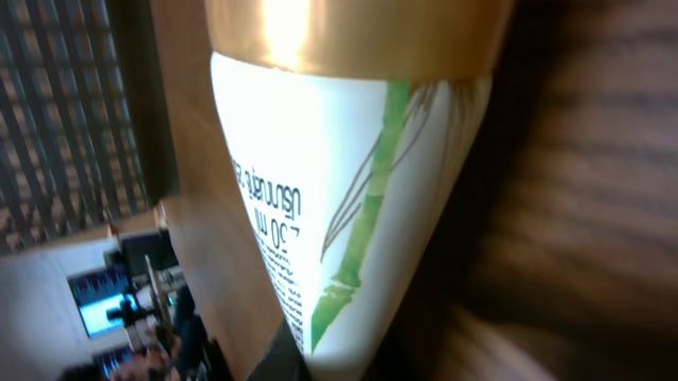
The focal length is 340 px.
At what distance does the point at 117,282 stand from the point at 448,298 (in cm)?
322.6

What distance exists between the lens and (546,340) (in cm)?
7.4

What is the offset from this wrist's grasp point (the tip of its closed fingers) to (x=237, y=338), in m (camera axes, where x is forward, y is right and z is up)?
(0.252, -0.099, -0.116)

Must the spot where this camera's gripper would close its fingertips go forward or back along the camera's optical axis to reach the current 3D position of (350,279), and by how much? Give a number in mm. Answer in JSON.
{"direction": "back", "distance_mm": 38}

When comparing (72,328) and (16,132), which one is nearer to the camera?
(16,132)

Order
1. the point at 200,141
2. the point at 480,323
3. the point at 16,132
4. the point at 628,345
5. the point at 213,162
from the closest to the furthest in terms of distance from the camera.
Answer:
the point at 628,345
the point at 480,323
the point at 213,162
the point at 200,141
the point at 16,132

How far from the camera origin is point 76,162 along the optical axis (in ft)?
1.34

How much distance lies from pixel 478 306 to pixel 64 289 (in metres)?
3.49

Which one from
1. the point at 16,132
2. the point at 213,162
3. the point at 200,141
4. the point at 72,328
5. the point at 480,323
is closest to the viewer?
the point at 480,323

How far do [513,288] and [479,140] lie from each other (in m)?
0.04

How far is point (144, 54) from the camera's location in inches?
16.67

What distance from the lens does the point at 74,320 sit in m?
2.75

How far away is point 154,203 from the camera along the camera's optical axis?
489 mm

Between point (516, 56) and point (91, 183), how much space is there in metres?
0.50

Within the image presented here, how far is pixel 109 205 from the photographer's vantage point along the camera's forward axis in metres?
0.45

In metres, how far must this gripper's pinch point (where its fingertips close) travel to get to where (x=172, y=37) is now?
0.34

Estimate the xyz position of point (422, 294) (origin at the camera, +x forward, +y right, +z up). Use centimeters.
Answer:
(10.4, 2.6, -3.2)

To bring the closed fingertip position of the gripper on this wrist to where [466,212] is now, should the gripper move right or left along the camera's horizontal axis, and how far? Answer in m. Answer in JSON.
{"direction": "right", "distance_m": 0.032}

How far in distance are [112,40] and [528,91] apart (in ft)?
1.53

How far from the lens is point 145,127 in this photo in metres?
0.45

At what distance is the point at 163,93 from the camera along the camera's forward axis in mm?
431

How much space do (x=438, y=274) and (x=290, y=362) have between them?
5.2 cm

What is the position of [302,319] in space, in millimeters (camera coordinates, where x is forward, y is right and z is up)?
(62, -6, -24)

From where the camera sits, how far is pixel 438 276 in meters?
0.10

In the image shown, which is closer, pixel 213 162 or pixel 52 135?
pixel 213 162

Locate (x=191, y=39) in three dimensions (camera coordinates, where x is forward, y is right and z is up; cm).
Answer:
(27.1, -11.5, 11.9)

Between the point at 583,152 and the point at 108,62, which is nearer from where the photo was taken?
the point at 583,152
